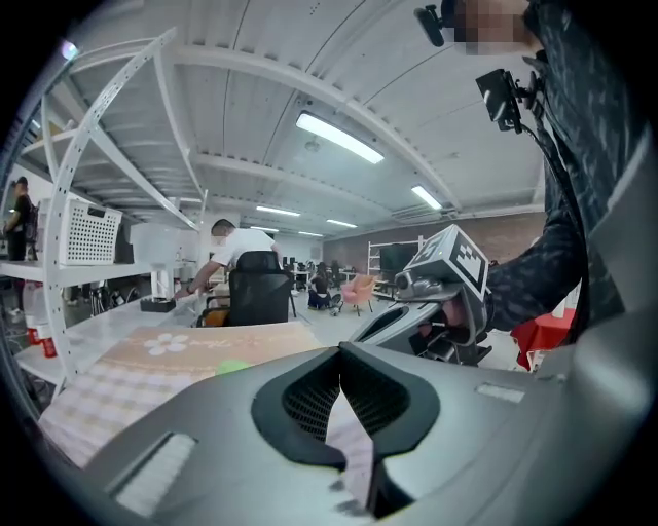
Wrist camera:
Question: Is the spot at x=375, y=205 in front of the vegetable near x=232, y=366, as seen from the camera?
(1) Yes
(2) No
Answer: 2

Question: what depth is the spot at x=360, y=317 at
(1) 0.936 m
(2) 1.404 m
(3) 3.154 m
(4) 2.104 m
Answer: 3

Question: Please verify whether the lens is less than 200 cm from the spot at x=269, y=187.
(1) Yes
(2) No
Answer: 2

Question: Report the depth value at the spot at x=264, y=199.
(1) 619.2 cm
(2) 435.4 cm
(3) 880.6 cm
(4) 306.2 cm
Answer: 2

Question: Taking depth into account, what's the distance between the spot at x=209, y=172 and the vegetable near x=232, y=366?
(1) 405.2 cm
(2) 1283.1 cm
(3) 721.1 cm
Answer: 1

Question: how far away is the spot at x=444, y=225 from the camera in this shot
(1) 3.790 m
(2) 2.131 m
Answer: 1

